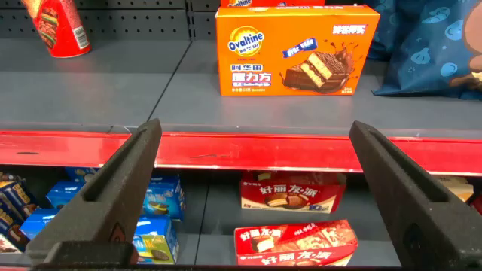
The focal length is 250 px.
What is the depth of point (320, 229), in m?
0.49
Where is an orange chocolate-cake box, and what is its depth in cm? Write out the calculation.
Location: (296, 51)
Edges: (218, 51), (368, 50)
Size in the image = √((368 − 218)² + (51 − 50)²) = 150 px
Actual size ≈ 17.0 cm
Distance from the camera = focal length × actual size / size in the image = 250 × 17.0 / 150 = 28.3 cm
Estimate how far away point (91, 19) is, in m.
0.48
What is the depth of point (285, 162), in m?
0.28
